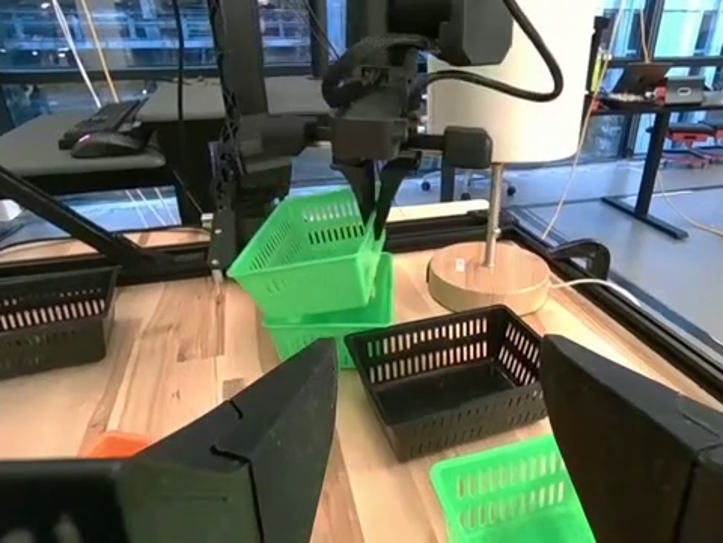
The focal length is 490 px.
Operator: tool tip to the green basket at 503,487, distance please
(A) 0.40 m
(B) 0.68 m
(C) 1.17 m
(D) 0.23 m
Robot: (D)
Operator: side-to-side offset of the black basket at 446,367 from fingertips
(A) 0.03 m right
(B) 0.03 m left
Robot: (A)
Operator: How far must you still advance to be level with the black basket at 446,367?
(A) 0.30 m
(B) 0.17 m
Robot: (A)
Operator: Up or down, in the image from the gripper's camera, to point the fingers at the black basket at 446,367?
(A) down
(B) up
Robot: (A)
